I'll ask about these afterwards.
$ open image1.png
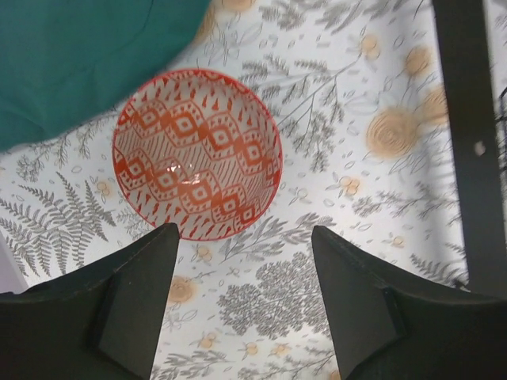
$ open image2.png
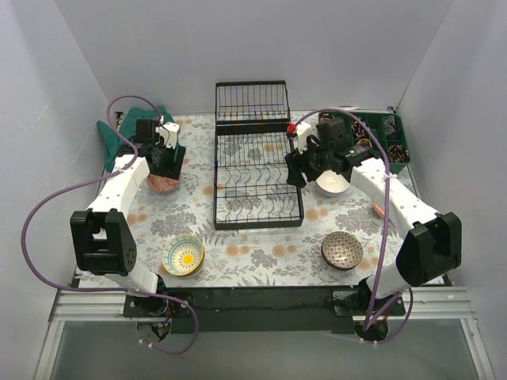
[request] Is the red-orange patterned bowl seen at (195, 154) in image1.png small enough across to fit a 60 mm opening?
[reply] no
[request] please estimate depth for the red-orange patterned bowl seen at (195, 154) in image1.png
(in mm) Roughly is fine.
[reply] 252 mm
